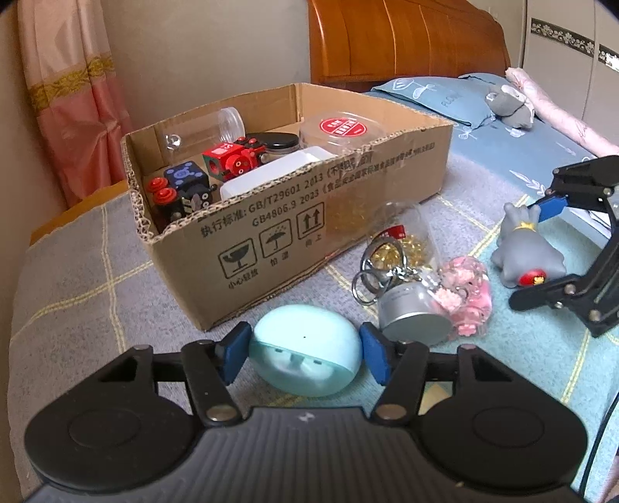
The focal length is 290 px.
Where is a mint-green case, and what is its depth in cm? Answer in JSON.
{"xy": [306, 356], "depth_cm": 12.1}
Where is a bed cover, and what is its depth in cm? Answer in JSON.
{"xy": [77, 279], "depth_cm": 19.8}
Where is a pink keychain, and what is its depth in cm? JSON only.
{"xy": [468, 294], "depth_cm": 14.0}
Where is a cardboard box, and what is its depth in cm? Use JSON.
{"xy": [293, 217], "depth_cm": 15.7}
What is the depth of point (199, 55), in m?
0.749
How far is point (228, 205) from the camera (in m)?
0.126
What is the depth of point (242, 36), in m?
0.778
